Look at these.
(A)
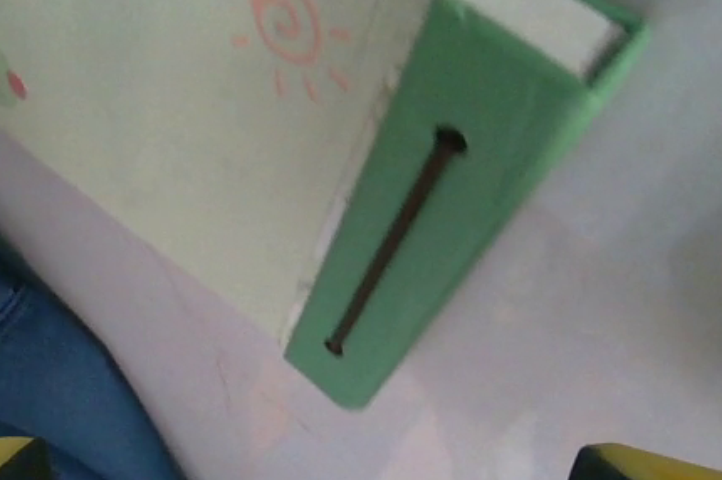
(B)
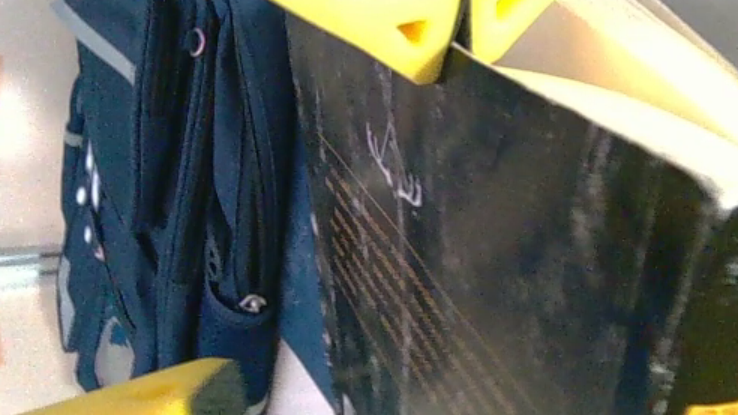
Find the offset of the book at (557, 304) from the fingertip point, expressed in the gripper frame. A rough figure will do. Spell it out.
Right by one centimetre, up by three centimetres, back by one centimetre
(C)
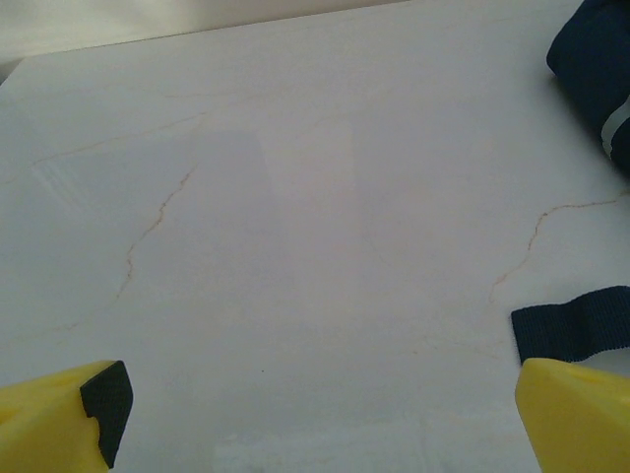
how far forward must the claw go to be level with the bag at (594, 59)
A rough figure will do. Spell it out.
Seventeen centimetres
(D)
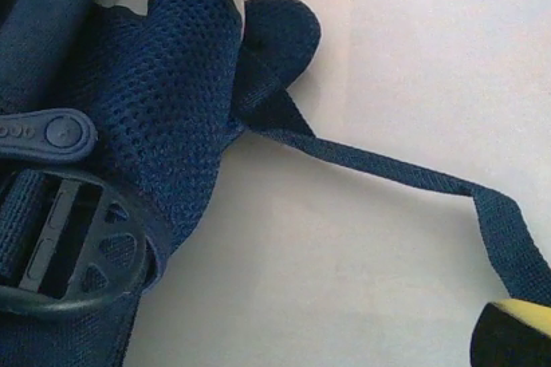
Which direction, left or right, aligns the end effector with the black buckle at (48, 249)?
Left
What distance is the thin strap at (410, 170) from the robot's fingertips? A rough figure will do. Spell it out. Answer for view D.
Twelve centimetres
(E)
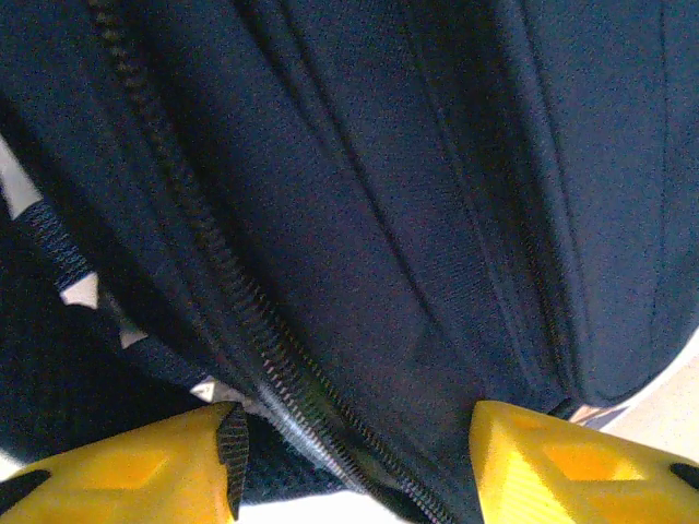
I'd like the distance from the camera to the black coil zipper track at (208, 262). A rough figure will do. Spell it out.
Seven centimetres
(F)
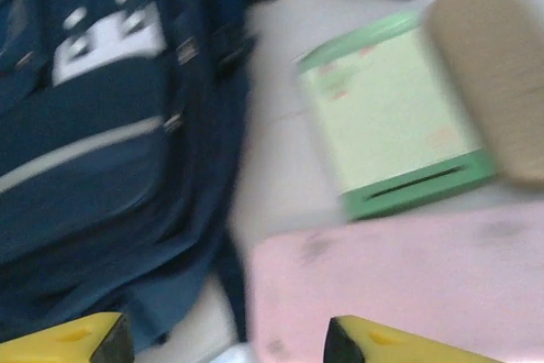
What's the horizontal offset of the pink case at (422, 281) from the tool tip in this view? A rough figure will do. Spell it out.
Right by eleven centimetres
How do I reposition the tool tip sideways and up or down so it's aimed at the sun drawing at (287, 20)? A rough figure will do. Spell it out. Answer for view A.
Left by zero centimetres, up by six centimetres
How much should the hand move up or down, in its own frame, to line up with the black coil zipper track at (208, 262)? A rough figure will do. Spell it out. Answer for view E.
Up by four centimetres
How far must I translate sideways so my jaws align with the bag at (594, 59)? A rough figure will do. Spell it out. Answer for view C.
Right by sixteen centimetres
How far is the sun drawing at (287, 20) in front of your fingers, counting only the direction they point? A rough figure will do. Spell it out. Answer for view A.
Three centimetres
